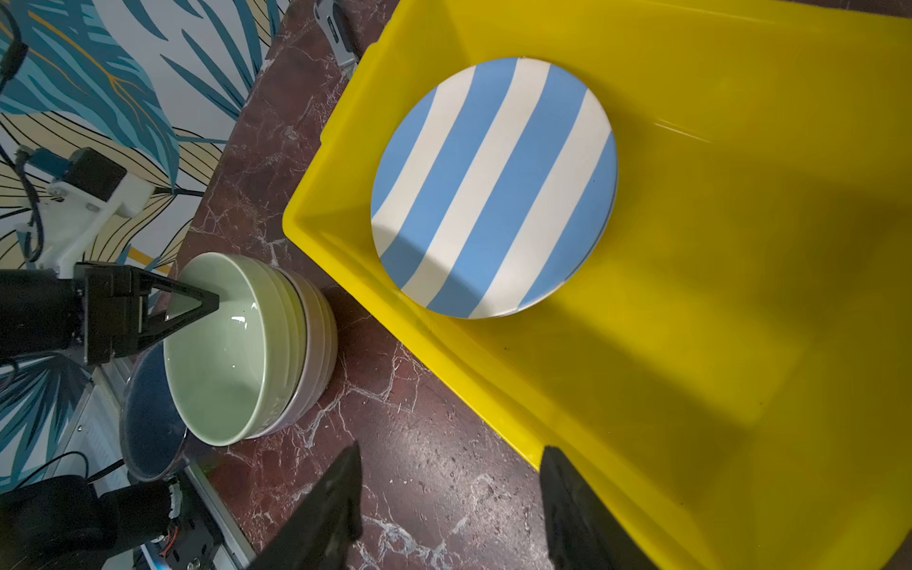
Best lateral move for the gripper to clear the blue-and-cream striped plate @ (495, 185): left.
the on-screen vertical direction for getting the blue-and-cream striped plate @ (495, 185) to the yellow plastic bin @ (710, 369) is down
The blue-and-cream striped plate @ (495, 185), when compared with the yellow plastic bin @ (710, 369) in the photo, sits on the left.
